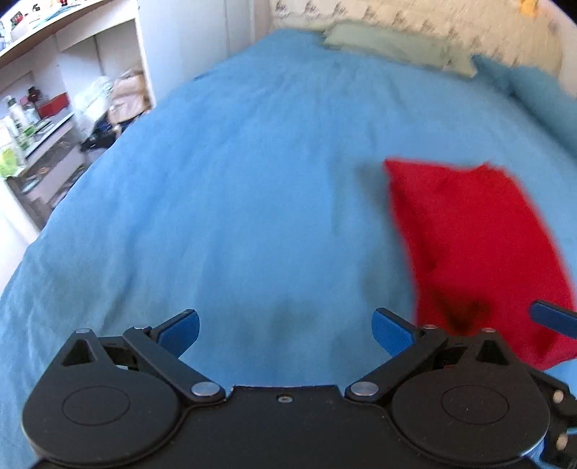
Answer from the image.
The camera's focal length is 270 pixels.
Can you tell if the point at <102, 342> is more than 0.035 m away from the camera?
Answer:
Yep.
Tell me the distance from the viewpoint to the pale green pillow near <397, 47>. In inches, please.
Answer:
The depth is 31.2 in.
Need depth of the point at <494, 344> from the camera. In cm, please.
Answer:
Estimated at 7.3 cm.
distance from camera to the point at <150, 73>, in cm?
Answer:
Around 56.8 cm.
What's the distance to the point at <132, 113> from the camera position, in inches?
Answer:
Approximately 25.6 in.
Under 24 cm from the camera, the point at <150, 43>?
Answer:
Nope.
